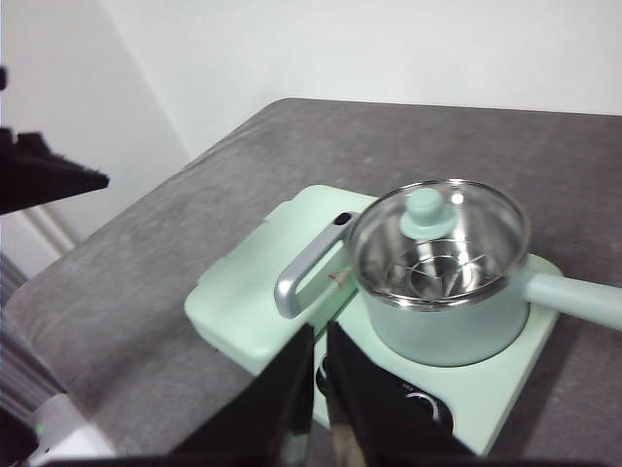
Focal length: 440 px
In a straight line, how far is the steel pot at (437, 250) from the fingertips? About 29.8 centimeters.
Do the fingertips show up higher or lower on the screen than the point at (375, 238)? Lower.
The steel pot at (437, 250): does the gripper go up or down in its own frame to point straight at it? Down.
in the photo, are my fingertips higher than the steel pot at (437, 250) No.
